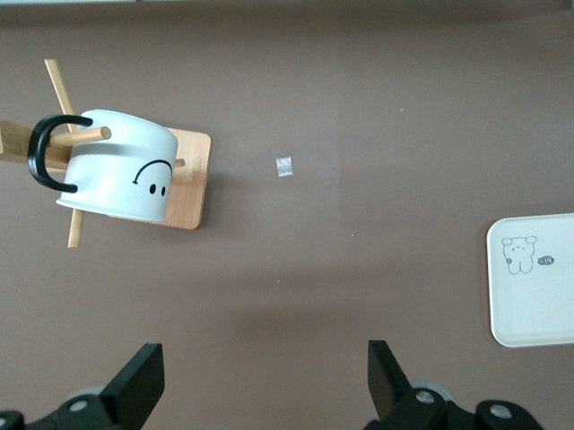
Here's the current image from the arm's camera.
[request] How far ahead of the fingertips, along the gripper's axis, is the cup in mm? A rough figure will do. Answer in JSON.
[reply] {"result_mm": 127}
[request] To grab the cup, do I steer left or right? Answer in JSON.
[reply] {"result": "left"}
